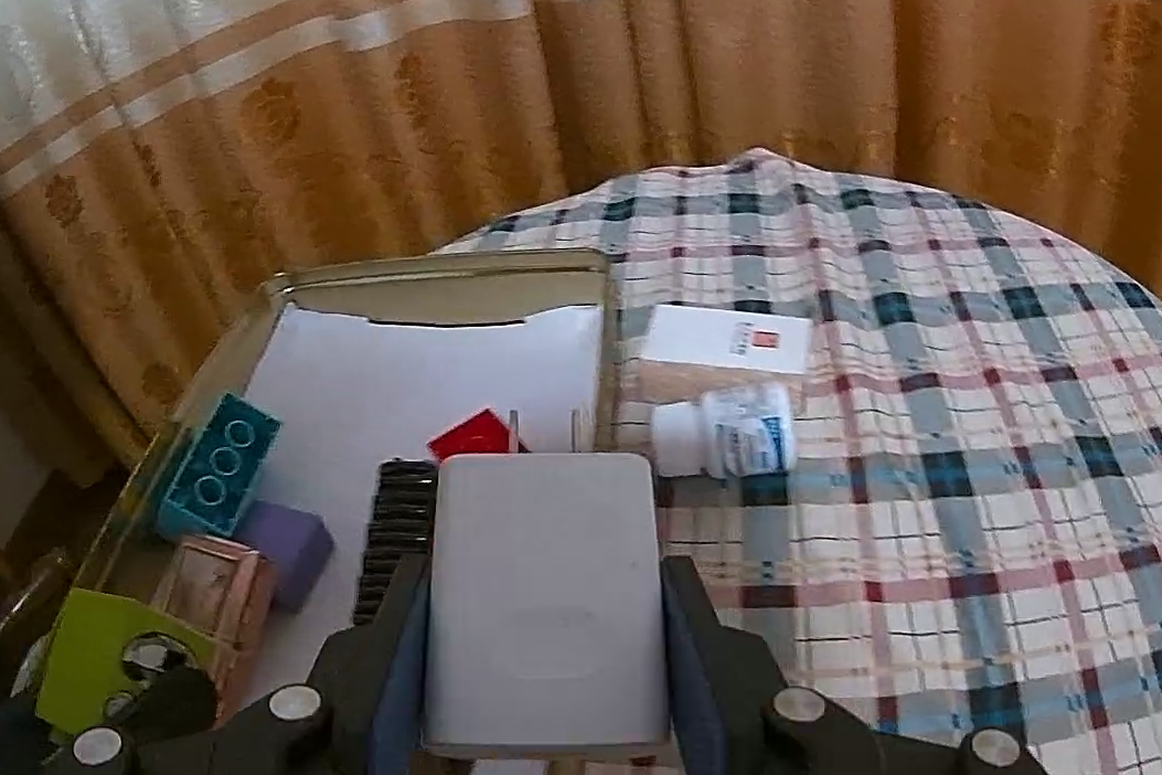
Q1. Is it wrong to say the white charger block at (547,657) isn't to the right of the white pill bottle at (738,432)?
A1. no

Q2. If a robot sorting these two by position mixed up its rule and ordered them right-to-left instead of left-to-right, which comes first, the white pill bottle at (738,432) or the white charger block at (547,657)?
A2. the white pill bottle

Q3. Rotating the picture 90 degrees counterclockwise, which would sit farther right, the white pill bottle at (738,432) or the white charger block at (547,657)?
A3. the white charger block

